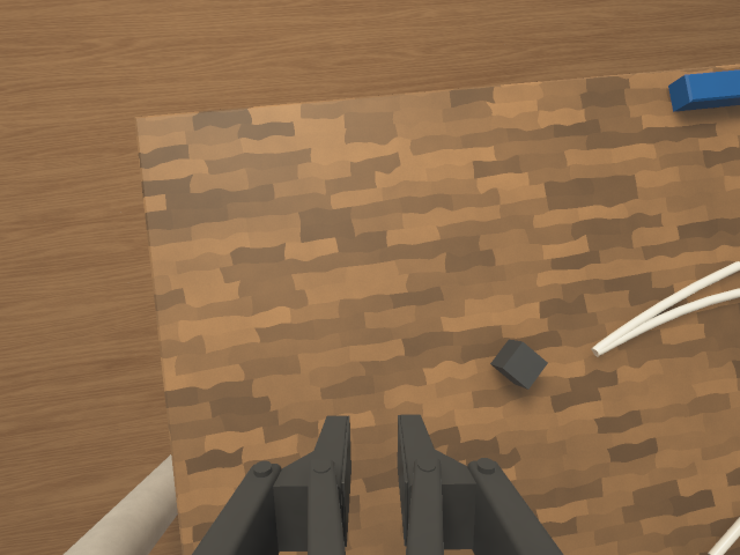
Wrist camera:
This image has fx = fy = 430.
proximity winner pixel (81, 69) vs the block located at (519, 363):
block located at (519, 363)
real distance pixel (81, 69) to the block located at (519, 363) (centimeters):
122
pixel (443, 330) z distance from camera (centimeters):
28
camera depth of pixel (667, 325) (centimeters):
30
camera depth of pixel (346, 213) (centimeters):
28
